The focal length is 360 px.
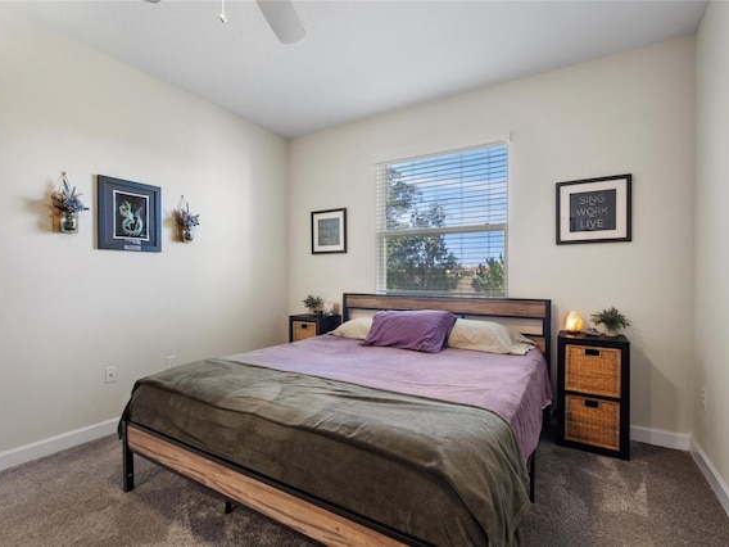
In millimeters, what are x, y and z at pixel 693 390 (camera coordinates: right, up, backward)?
(2224, -792, -2327)

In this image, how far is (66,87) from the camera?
8.33 feet

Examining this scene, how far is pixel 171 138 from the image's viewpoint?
3.15 metres

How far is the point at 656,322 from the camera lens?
2.45 m

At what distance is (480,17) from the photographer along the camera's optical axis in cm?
223

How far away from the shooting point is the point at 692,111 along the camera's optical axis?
7.72ft

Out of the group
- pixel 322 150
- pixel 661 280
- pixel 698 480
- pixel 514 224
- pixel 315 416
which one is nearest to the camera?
pixel 315 416

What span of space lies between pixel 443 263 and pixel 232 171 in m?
2.33

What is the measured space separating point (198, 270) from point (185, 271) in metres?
0.13

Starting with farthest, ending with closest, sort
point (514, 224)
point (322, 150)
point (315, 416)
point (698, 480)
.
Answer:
point (322, 150) > point (514, 224) > point (698, 480) > point (315, 416)

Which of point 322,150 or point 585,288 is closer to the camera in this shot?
point 585,288

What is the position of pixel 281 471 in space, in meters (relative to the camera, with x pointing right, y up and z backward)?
(-0.31, -0.75, -1.36)

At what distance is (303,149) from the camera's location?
4.22 metres

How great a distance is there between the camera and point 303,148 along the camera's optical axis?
422cm

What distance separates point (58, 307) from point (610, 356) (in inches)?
146

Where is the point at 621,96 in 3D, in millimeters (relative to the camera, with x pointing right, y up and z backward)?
(1900, 1302, -2560)

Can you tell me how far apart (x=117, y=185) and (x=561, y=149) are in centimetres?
345

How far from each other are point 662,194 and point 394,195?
85.5 inches

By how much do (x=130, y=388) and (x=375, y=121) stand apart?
328 centimetres

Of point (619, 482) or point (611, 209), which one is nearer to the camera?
point (619, 482)

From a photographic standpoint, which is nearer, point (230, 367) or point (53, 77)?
point (230, 367)

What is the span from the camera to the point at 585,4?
2.11 meters

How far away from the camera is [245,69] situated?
289 centimetres
